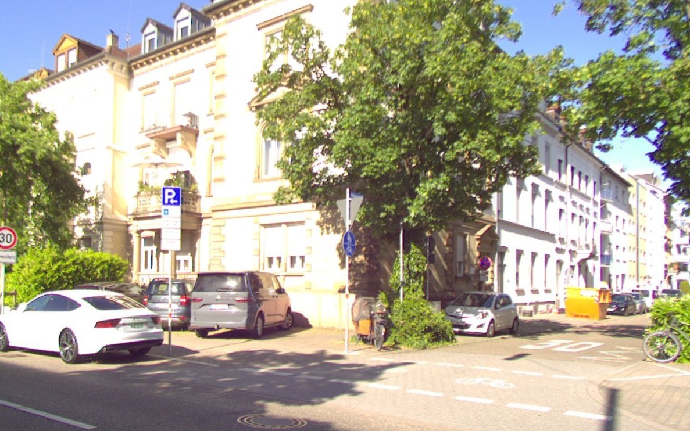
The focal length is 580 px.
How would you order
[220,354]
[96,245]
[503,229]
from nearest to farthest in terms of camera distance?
[220,354]
[96,245]
[503,229]

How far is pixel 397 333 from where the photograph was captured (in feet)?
51.2

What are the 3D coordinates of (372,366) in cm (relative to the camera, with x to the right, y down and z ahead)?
(56, 305, 1213)

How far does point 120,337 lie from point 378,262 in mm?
11527

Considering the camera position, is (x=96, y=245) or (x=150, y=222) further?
(x=96, y=245)

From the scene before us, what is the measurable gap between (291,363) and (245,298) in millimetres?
3571

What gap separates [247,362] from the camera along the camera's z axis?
11.9 metres

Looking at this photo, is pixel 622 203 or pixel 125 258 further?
pixel 622 203

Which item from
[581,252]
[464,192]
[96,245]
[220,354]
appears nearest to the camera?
[220,354]

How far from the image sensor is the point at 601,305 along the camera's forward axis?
3461 cm

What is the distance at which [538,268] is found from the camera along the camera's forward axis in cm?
3746

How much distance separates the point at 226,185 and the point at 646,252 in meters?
64.3

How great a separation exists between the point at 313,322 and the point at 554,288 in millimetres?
25030

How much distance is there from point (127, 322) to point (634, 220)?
66.7m

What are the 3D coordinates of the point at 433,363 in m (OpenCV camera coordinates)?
(1.89, 3.13, 12.81)

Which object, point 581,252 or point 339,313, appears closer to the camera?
point 339,313

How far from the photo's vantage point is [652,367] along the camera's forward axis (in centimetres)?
1342

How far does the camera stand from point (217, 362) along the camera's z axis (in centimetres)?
1194

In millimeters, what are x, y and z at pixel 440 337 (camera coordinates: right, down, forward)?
(2630, 3350, 16707)

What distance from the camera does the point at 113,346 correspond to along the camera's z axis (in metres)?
10.3

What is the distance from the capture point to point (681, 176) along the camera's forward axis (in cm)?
1606

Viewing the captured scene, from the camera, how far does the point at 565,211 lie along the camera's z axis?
141 ft

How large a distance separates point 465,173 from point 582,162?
111 ft
